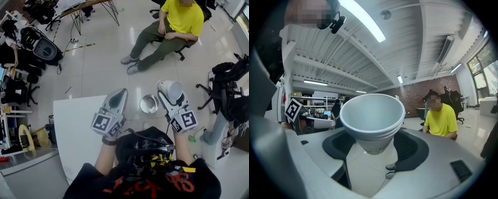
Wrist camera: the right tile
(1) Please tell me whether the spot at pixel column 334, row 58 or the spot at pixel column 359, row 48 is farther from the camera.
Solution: the spot at pixel column 334, row 58
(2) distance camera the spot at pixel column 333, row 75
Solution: approx. 2.71 m
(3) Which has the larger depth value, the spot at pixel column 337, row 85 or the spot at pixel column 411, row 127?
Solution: the spot at pixel column 337, row 85
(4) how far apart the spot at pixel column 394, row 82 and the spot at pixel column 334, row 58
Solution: approx. 4.20 m
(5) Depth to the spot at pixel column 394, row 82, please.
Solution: approx. 4.47 m
